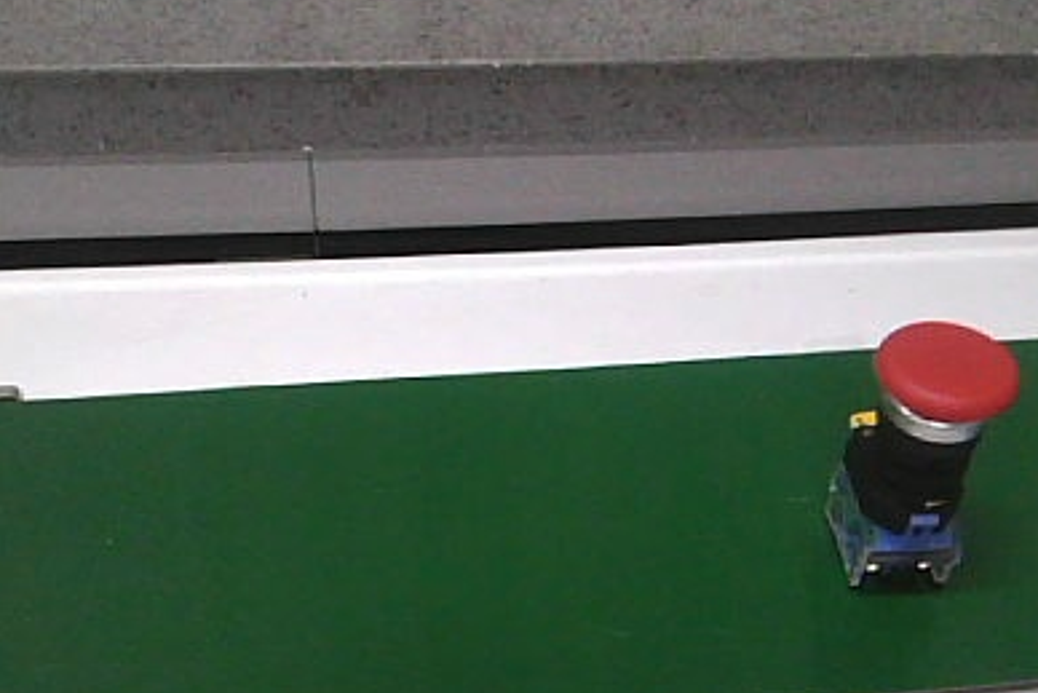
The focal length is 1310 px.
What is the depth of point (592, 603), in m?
0.382
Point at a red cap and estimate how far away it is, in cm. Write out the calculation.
Pixel: (943, 370)
Edges: (878, 371), (1017, 371)
Apparent span = 1017 - 878 = 139 px
True span ≈ 3.6 cm
Distance = focal length * true span / apparent span = 1310 * 3.6 / 139 = 33.9 cm
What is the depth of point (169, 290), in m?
0.578
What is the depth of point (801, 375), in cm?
45.5
